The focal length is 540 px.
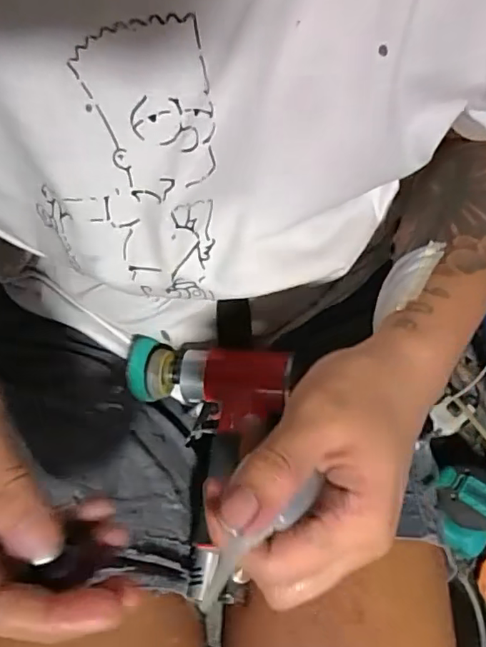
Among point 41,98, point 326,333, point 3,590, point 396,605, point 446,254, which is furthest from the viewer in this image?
point 326,333

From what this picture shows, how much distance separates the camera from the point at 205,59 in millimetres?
215

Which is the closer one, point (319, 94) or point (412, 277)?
point (319, 94)

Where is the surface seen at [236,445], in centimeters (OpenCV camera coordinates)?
(-0.4, 7.6, 33.3)

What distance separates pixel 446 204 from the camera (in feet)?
1.110

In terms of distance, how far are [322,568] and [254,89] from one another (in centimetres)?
19.4

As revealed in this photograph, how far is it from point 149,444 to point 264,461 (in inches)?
6.47

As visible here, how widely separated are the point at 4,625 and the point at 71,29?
8.42 inches

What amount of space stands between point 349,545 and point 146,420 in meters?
0.181

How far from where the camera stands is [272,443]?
207 mm

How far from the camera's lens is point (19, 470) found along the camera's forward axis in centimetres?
20.4

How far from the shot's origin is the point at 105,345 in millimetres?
380

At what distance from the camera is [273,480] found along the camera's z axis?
198 millimetres

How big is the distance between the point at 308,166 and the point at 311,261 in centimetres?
7.8

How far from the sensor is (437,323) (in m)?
0.273

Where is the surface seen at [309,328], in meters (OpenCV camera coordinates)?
(0.048, 0.004, 0.383)

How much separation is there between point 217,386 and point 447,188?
0.648 feet

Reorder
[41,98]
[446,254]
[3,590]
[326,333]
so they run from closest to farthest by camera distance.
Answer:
[3,590]
[41,98]
[446,254]
[326,333]

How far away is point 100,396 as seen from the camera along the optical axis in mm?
374

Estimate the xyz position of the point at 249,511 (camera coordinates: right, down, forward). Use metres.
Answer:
(0.002, 0.068, 0.192)

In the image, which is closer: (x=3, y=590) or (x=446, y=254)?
(x=3, y=590)

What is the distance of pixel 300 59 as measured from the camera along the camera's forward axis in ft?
0.709

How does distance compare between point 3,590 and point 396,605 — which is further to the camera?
point 396,605
